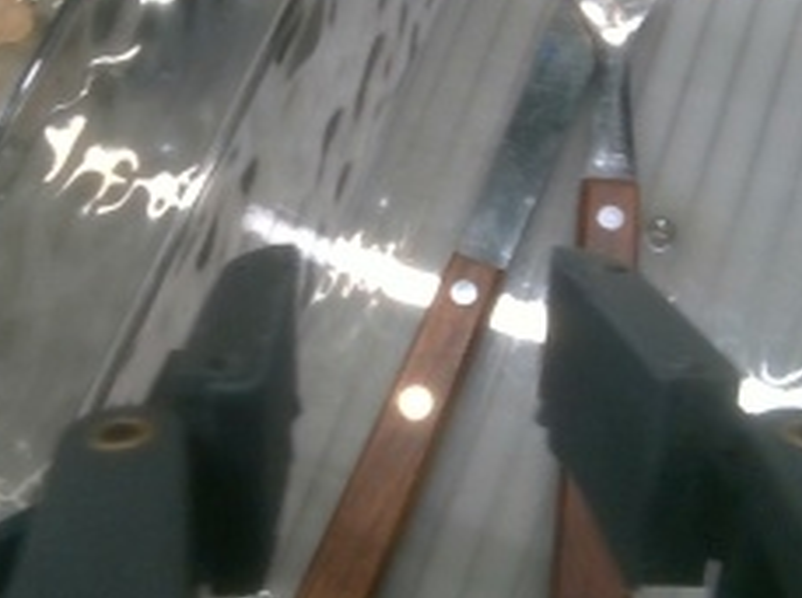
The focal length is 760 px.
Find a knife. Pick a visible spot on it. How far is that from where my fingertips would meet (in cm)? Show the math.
Where the fingertips would meet: at (413, 300), depth: about 11.2 cm
Knife: at (383, 491), depth: about 16.9 cm
Ahead = object depth - fingertip depth = 16.9 - 11.2 = 5.7 cm
Right of the fingertips: about -0.2 cm
Down from the fingertips: about 4.6 cm
Straight-line distance = sqrt(ahead^2 + right^2 + down^2) = sqrt(5.7^2 + (-0.2)^2 + 4.6^2) = 7.3 cm
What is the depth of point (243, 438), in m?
0.075
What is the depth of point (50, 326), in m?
0.168
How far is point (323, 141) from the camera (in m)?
0.168
